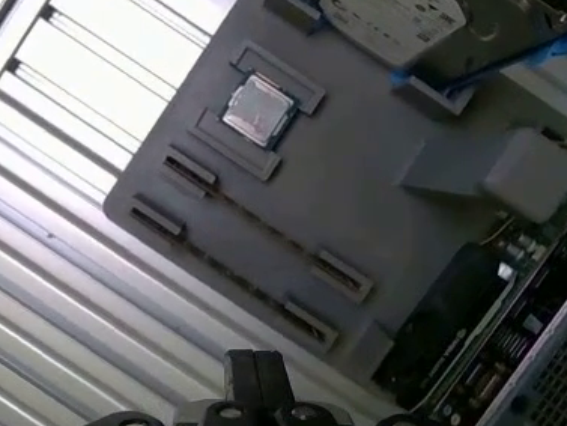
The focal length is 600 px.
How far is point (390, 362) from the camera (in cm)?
33.0
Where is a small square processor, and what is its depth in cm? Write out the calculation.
Pixel: (259, 112)
Endpoints: (233, 93), (283, 127)
Size in pixels = √((283 - 233)² + (127 - 93)²) = 60 px
Physical size ≈ 3.5 cm
Depth = focal length · physical size / size in pixels = 600 · 3.5 / 60 = 35.0 cm
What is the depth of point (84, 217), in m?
0.373
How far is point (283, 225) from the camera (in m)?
0.362
